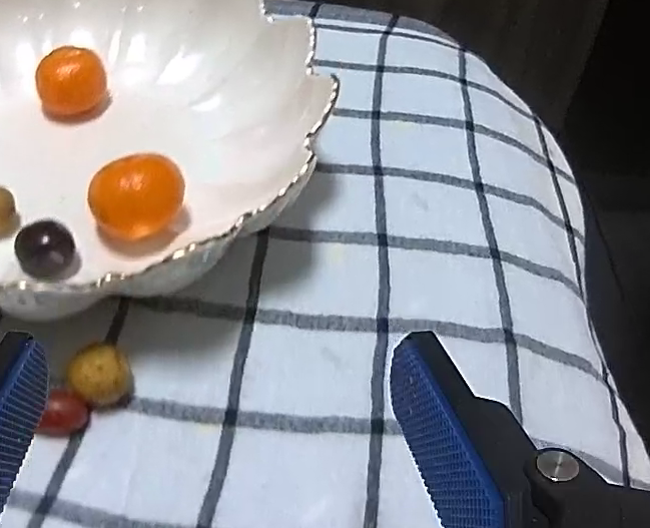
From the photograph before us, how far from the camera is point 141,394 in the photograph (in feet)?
0.822

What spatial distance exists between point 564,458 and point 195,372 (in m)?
0.200

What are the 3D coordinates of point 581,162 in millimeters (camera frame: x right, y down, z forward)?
(375, -132, 833)

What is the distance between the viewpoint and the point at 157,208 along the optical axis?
0.897 feet

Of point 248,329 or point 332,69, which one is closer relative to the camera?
point 248,329

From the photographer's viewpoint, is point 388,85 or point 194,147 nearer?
point 194,147

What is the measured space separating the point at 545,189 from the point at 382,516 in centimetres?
22.7

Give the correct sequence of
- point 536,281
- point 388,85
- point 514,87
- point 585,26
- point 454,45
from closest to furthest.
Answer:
point 536,281 → point 388,85 → point 454,45 → point 585,26 → point 514,87

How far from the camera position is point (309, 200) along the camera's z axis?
33.6 cm

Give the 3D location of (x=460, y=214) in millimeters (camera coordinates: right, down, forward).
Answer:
(76, -26, 340)

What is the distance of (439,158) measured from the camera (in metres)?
0.370

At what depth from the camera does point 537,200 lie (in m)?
0.354

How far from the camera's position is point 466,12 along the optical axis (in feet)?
2.580

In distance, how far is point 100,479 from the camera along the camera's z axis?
222 millimetres

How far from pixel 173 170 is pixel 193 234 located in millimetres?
34

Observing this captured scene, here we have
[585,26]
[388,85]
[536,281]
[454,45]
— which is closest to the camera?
[536,281]

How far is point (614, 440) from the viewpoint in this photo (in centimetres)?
25.7

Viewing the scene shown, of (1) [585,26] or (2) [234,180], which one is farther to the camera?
(1) [585,26]

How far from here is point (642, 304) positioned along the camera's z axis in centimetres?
66.6

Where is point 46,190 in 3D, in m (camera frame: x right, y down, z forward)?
(-0.148, -0.037, 0.305)

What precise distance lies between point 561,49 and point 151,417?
79.9 cm

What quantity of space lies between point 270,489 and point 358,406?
52 mm

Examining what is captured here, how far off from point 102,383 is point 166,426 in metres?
0.033
